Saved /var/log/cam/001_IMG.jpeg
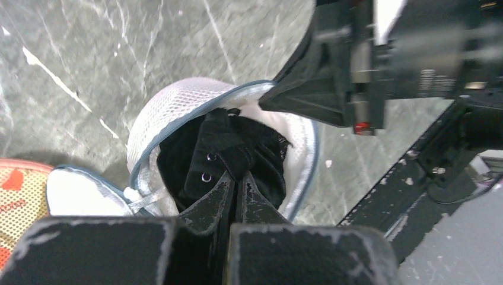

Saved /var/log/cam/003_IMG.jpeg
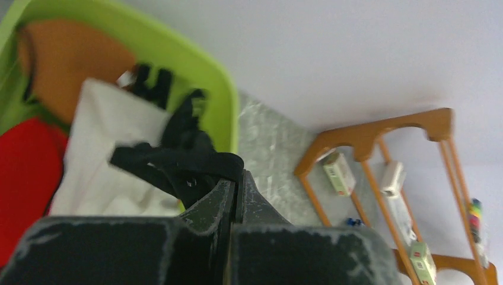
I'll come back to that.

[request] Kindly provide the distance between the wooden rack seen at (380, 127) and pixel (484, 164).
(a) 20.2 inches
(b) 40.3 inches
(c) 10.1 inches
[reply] a
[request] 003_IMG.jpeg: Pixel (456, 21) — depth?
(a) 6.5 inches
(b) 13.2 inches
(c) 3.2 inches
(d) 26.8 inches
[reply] b
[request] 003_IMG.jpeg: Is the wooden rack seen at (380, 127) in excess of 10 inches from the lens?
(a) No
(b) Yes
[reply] b
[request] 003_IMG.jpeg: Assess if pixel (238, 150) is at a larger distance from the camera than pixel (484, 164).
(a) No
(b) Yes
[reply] a
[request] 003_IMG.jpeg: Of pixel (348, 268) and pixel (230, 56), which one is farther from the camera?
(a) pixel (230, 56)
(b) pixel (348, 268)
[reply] a
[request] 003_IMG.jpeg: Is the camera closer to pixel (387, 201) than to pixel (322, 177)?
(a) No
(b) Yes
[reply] b
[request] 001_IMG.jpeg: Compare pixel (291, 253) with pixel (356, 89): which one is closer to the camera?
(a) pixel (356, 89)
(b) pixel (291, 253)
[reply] b
